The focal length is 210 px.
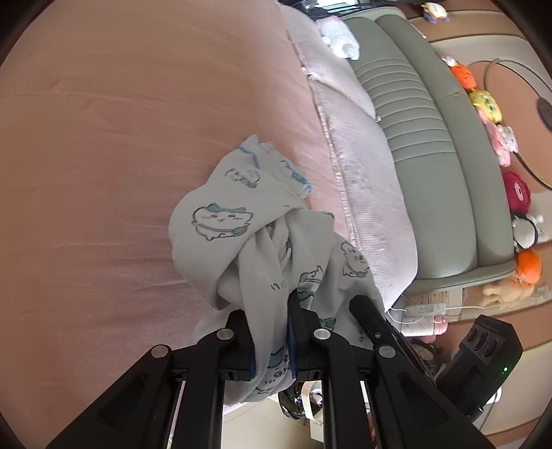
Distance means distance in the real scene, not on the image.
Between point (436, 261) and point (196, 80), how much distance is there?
86.9 centimetres

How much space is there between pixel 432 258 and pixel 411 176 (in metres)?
0.31

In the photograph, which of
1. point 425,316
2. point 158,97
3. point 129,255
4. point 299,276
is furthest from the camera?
point 425,316

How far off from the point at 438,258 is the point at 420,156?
387 millimetres

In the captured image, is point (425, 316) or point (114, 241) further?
point (425, 316)

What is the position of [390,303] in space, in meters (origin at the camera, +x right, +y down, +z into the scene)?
(0.279, 0.186, 0.442)

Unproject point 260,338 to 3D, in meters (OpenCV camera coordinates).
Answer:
(-0.007, 0.050, 0.084)

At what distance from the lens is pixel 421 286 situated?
0.66m

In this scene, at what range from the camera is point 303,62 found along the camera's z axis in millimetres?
528

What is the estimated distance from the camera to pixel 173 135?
200mm

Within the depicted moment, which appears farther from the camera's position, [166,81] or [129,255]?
[166,81]

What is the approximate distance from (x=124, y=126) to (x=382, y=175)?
0.63 m

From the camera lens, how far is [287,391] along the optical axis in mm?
574

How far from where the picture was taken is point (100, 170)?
5.39 inches

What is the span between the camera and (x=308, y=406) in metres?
0.54

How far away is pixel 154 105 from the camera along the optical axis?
18.4cm

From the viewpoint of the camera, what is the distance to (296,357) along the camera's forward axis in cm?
6.9

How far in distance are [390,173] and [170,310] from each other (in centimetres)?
73.2

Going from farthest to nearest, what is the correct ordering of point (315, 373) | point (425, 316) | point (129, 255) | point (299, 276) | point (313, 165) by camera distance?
point (425, 316), point (313, 165), point (129, 255), point (299, 276), point (315, 373)

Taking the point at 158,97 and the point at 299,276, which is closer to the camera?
the point at 299,276

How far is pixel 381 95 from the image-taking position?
2.379 feet

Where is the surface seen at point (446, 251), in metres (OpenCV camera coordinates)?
(0.627, 0.087, 0.600)

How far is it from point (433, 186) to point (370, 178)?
1.182 ft
